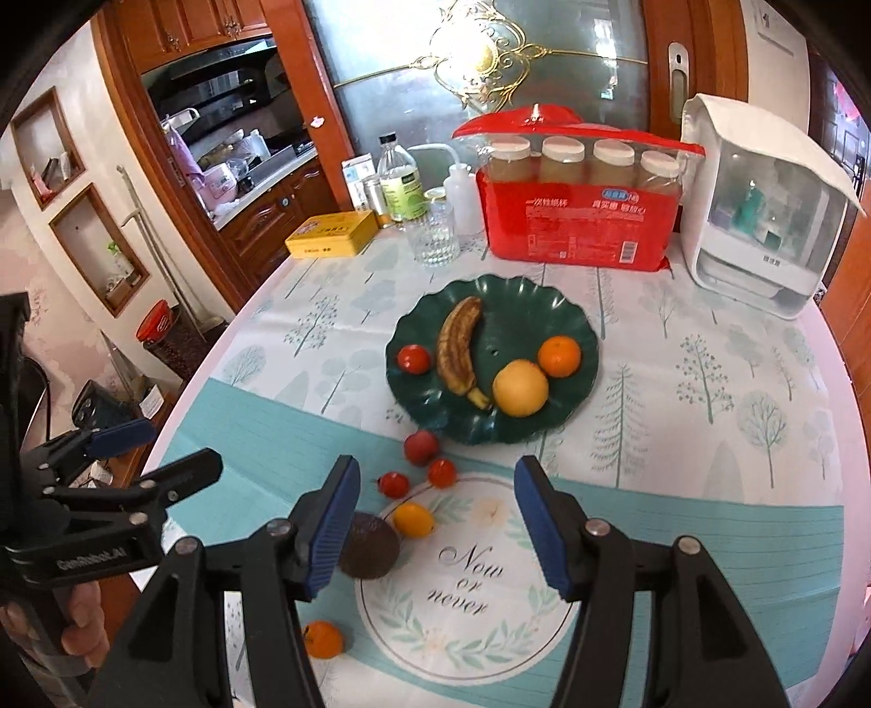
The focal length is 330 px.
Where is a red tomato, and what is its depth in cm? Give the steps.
Location: (413, 359)
Endpoints: (396, 359), (430, 359)
Span in pixels = 430 - 396 = 34 px
Actual span ≈ 3.9 cm
Distance from the camera = focal length * actual span / span in pixels = 330 * 3.9 / 34 = 37.9 cm
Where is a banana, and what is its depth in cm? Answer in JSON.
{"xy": [457, 348], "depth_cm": 35.4}
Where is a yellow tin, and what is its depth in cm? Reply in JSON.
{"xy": [332, 233], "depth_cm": 57.8}
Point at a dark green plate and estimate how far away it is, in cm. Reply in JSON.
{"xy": [435, 403], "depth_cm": 35.3}
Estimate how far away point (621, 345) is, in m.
0.359
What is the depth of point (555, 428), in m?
0.318
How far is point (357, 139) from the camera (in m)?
0.579
